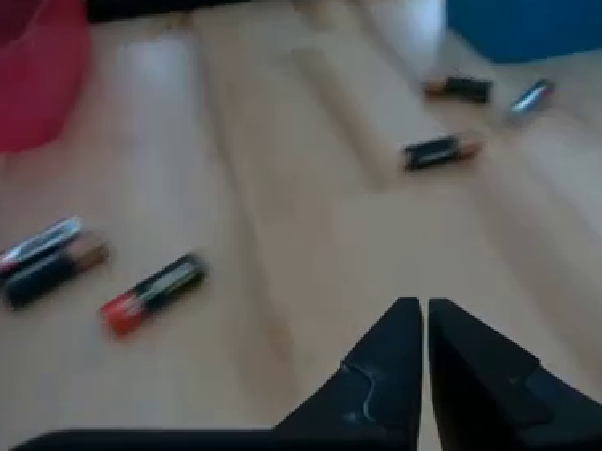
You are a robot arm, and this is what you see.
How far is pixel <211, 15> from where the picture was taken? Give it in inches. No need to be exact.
around 21 inches
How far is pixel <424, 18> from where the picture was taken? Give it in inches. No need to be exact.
around 19 inches
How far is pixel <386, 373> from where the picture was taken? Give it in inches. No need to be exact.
around 3 inches
